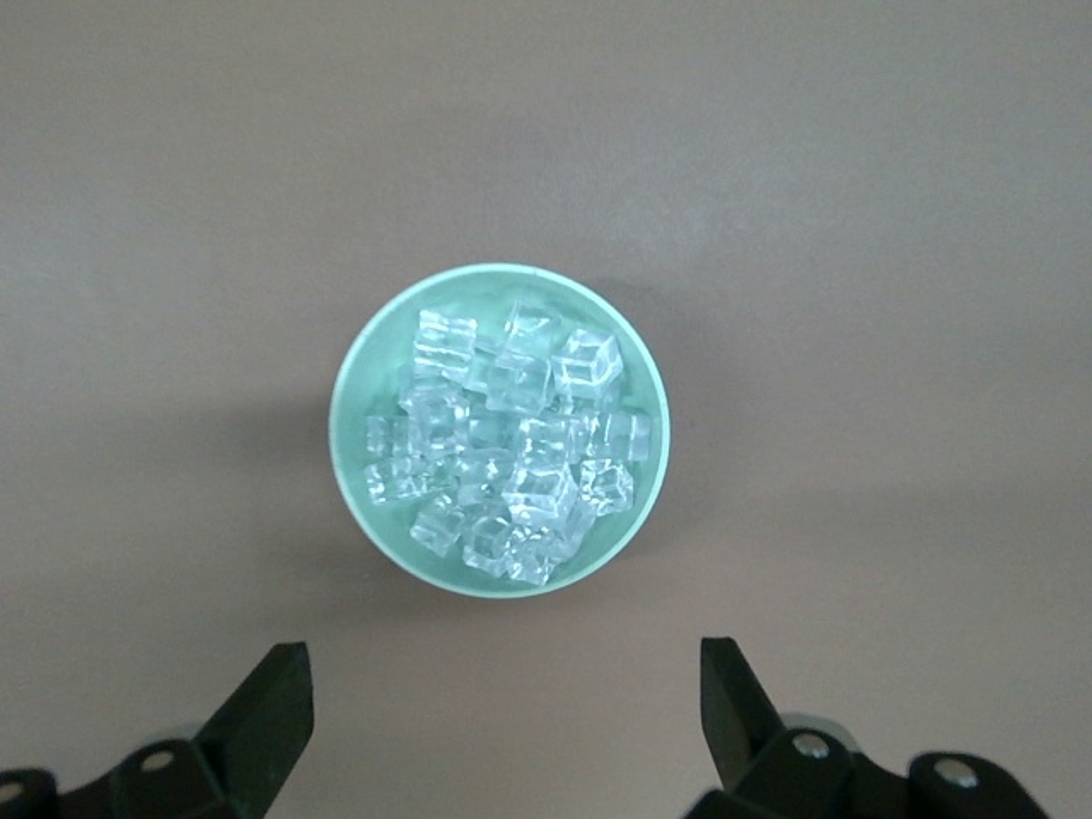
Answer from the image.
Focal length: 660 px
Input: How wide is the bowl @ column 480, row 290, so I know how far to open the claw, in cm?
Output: About 13 cm.
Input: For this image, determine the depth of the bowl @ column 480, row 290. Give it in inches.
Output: About 10 in from the camera.
